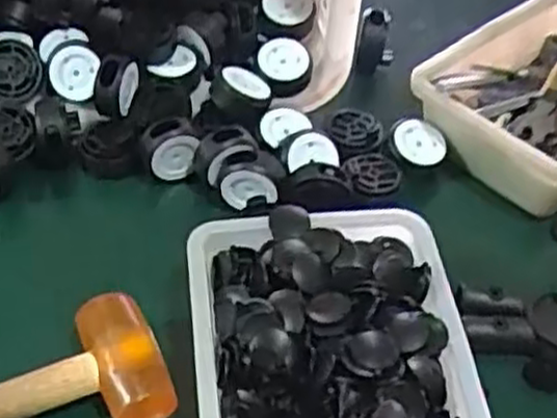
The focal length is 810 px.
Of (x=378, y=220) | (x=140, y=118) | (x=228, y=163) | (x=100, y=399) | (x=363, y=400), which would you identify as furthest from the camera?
(x=140, y=118)

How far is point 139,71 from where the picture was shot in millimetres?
744

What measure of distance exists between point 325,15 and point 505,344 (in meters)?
0.343

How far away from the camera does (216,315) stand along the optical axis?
22.13 inches

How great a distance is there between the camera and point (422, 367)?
0.538 metres

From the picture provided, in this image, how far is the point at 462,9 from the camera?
3.368ft

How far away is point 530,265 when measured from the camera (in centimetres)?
71.5

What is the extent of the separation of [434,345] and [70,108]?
0.411 meters

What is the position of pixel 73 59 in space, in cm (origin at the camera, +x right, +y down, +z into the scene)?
(-18.7, -13.5, 74.3)

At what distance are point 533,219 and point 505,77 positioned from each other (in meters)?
0.145

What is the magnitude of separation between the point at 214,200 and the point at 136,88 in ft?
0.435

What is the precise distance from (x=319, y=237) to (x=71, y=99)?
0.307m

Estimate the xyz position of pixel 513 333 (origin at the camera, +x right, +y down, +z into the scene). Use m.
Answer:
(0.173, 0.092, 0.605)

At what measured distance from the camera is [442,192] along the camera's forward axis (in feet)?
2.388

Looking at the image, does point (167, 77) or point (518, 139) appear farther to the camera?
point (167, 77)

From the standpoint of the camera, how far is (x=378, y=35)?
0.842 m

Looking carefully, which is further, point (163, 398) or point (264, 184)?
point (264, 184)

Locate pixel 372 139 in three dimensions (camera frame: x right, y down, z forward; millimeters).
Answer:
(83, -61, 742)

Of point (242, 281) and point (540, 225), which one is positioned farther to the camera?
point (540, 225)

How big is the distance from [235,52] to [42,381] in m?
0.403

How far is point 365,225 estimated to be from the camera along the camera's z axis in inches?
24.20

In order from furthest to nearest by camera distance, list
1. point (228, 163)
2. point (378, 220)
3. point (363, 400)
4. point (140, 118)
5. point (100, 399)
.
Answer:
point (140, 118) → point (228, 163) → point (378, 220) → point (100, 399) → point (363, 400)

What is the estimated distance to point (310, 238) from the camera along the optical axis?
1.941 feet
